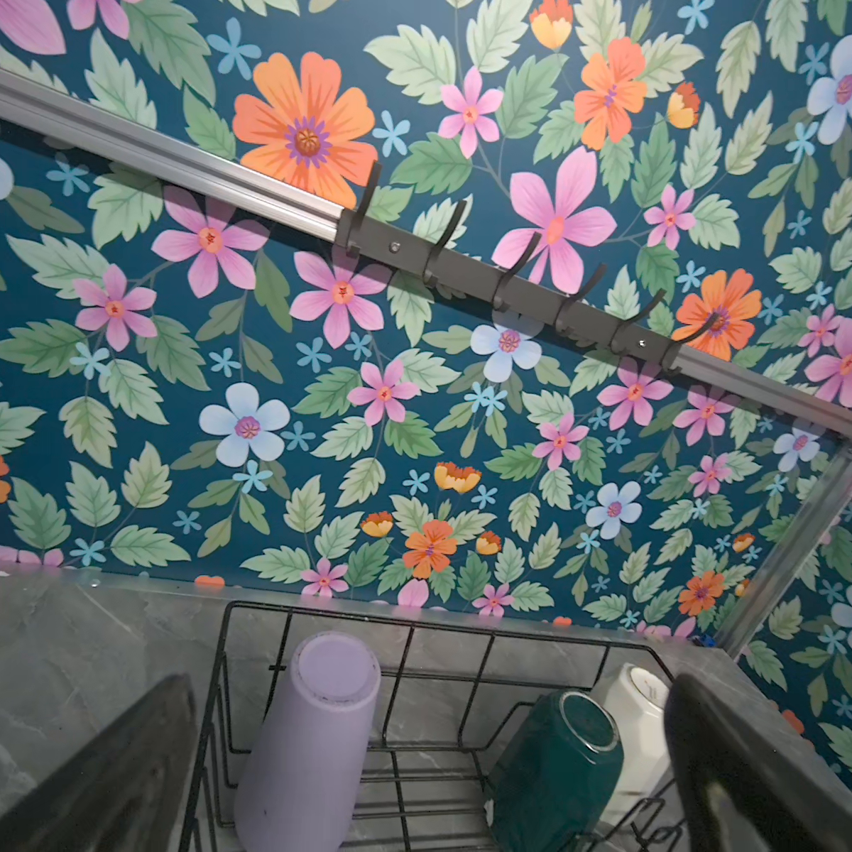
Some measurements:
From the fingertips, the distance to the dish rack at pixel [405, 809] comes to 0.40 m.
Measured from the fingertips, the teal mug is 0.32 m away.
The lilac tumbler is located 0.26 m from the end effector's fingertips.
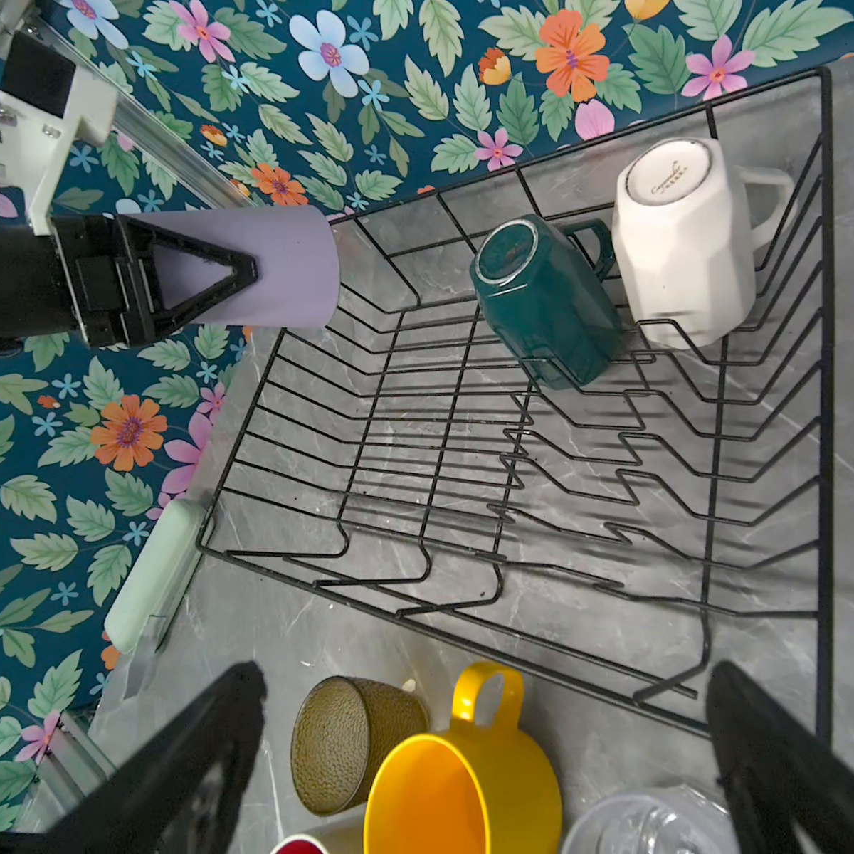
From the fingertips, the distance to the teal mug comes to 0.25 m.
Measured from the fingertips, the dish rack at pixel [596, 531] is 0.28 m away.
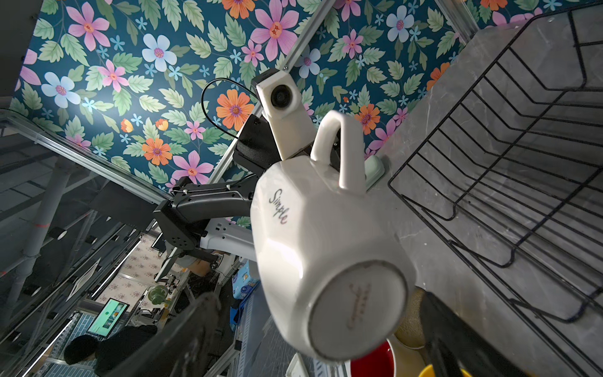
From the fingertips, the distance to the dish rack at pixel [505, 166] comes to 0.43 m.
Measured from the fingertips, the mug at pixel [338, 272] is 0.03 m away.
